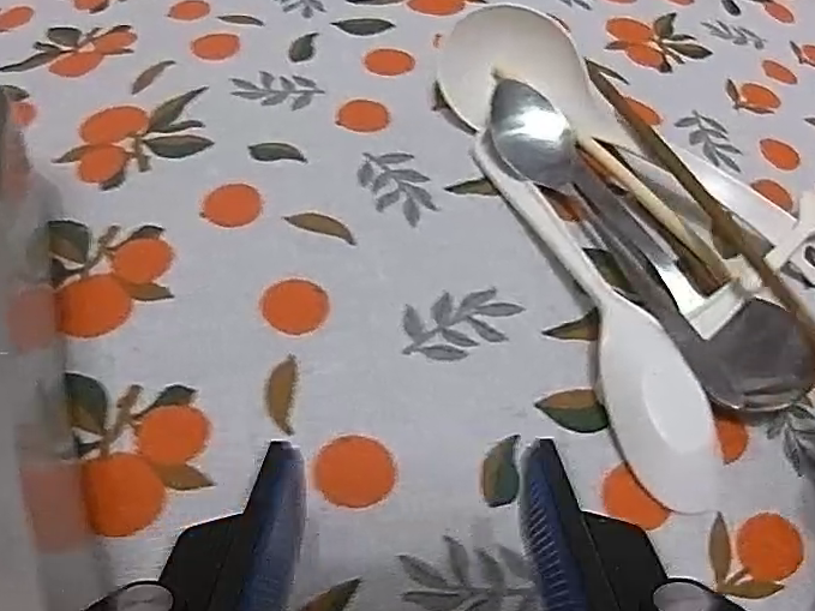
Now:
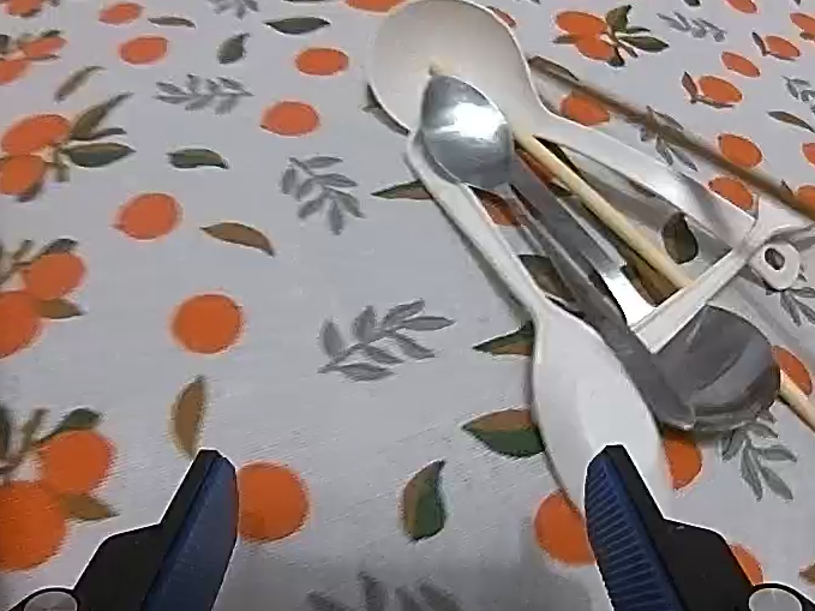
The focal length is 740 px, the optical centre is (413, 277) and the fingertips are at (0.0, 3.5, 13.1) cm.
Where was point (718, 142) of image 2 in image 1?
[760, 146]
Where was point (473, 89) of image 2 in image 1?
[537, 92]
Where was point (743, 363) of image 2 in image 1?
[786, 351]
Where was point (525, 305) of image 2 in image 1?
[590, 294]
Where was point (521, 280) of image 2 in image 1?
[586, 270]
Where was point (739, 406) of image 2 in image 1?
[782, 389]
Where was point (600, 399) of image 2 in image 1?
[661, 380]
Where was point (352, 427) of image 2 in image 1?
[434, 403]
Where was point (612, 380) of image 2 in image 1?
[671, 364]
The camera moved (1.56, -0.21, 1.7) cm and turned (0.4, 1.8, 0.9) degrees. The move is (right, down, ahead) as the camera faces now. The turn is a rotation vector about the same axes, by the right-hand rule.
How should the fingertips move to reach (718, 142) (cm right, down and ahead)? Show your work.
Same point in image 1: (760, 146)
Lens distortion: too large to triangulate
Depth ~ 28.5 cm
Right of the camera ~ 12.7 cm
Down from the camera ~ -5.6 cm
From the fingertips = (right, down, depth) - fingertips = (12.7, -5.6, 28.5) - (0.0, 3.5, 13.1) = (12.7, -9.1, 15.4) cm
Between the fingers? no
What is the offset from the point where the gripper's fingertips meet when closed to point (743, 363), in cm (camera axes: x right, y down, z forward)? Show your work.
Same point in image 1: (786, 351)
Lens distortion: too large to triangulate
Depth ~ 18.5 cm
Right of the camera ~ 8.9 cm
Down from the camera ~ 2.3 cm
From the fingertips = (right, down, depth) - fingertips = (8.9, 2.3, 18.5) - (0.0, 3.5, 13.1) = (8.9, -1.2, 5.4) cm
Between the fingers? no
